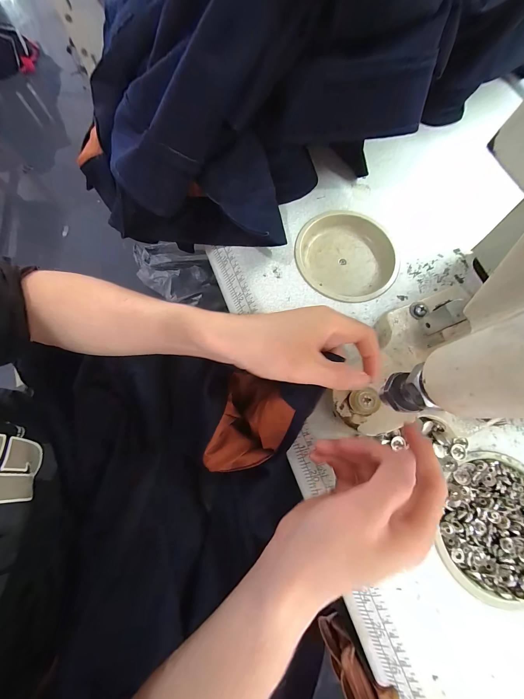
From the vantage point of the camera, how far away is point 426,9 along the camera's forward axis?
7.76 inches

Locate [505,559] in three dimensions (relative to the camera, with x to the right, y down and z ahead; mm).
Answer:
(213, 184, 227)

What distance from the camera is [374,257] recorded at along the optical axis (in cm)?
32.5

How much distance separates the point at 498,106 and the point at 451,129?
11.0 cm

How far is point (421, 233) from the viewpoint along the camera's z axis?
1.306 ft

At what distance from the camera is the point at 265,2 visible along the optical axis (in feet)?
0.568

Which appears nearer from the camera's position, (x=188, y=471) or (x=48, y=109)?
(x=188, y=471)

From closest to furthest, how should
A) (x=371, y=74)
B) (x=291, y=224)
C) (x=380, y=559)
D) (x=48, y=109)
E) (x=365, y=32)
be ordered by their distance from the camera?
(x=380, y=559) → (x=365, y=32) → (x=371, y=74) → (x=291, y=224) → (x=48, y=109)

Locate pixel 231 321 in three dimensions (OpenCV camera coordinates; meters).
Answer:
(-0.024, -0.022, 0.206)

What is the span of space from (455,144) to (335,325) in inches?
15.59

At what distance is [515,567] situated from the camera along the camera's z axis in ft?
0.738

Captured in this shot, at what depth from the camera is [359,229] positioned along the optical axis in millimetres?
322

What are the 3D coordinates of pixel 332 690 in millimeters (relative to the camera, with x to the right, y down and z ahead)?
(290, 1401, 1064)

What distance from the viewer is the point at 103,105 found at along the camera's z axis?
30.9cm

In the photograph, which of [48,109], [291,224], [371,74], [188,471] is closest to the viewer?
[371,74]

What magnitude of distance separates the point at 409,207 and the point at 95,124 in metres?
0.439

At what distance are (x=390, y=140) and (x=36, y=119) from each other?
2.660m

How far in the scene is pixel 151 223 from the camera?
0.281 meters

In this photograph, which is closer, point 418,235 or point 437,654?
point 437,654

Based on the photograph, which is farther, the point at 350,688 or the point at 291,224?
the point at 350,688

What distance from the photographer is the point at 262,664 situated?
0.492 feet

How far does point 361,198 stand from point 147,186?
258 mm

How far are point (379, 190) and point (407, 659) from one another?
48.1 centimetres
